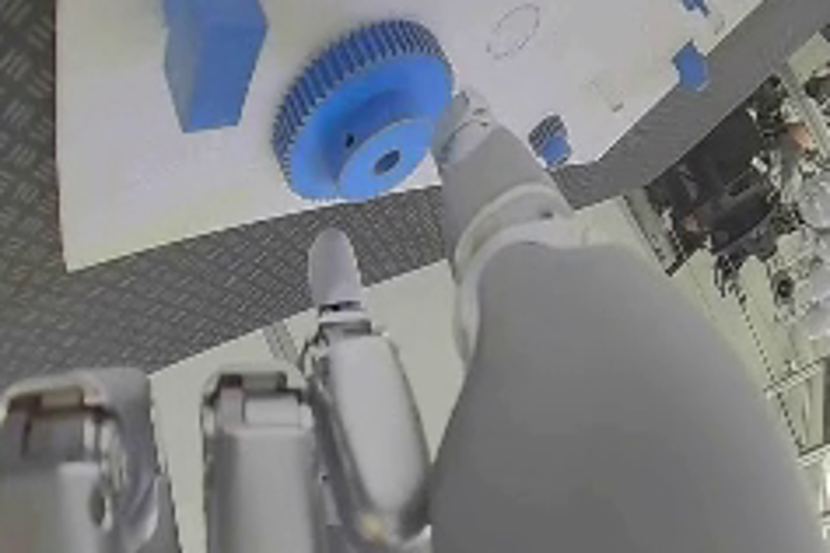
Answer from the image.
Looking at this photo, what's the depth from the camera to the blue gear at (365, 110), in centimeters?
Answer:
13.3cm
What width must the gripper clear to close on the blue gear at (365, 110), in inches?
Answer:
2.3in
